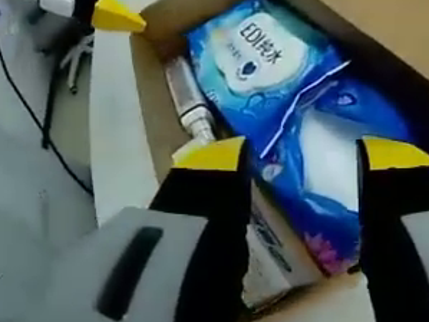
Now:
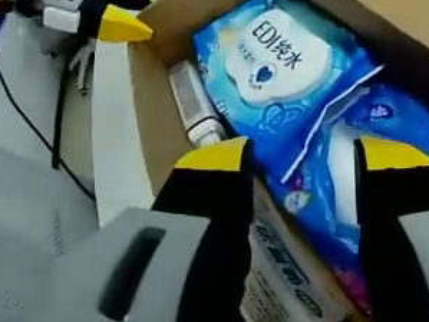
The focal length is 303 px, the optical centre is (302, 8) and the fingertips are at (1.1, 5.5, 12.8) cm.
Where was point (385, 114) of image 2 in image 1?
[349, 102]
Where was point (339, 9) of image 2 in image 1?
[315, 14]
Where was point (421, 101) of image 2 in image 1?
[379, 92]
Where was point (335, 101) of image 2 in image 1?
[306, 89]
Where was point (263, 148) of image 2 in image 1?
[247, 132]
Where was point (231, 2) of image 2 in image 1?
[223, 5]
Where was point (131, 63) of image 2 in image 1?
[132, 51]
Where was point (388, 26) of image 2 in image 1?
[354, 29]
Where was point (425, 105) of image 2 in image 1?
[383, 95]
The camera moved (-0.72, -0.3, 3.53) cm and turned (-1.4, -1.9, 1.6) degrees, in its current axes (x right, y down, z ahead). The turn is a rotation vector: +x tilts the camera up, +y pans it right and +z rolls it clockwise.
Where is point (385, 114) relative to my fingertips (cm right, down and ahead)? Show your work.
Match in image 1: (349, 102)
Lens distortion: too large to triangulate
Depth by eye ≈ 16.0 cm
Right of the camera ≈ 4.7 cm
Down from the camera ≈ 6.0 cm
Offset = (right, down, depth) - fingertips = (4.7, 6.0, 16.0) - (1.1, 5.5, 12.8) = (3.6, 0.5, 3.2) cm
Between the fingers? no
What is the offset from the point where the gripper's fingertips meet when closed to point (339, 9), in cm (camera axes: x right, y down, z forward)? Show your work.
Match in image 1: (315, 14)
Lens distortion: small
With the camera's turn undone = (315, 14) rotated by (1.4, 1.9, -1.6) degrees = (325, 6)
Parallax in x = 325 - 339 = -14 px
Pixels from centre = 325 - 302 = 23 px
Depth = (focal length * move right - pixels from centre * move ahead) / parallax = (303 * (-0.72) - 23 * 3.53) / (-14) = (-218.16 - 81.19) / (-14) = -299.35 / (-14) = 21.4 cm
Right of the camera = (x - centre x) * depth / focal length = (339 - 302) * 21.4 / 303 = 2.6 cm
Down from the camera = (y - centre y) * depth / focal length = (9 - 8) * 21.4 / 303 = 0.1 cm
Offset = (right, down, depth) - fingertips = (2.6, 0.1, 21.4) - (1.1, 5.5, 12.8) = (1.5, -5.4, 8.6) cm
Between the fingers? no
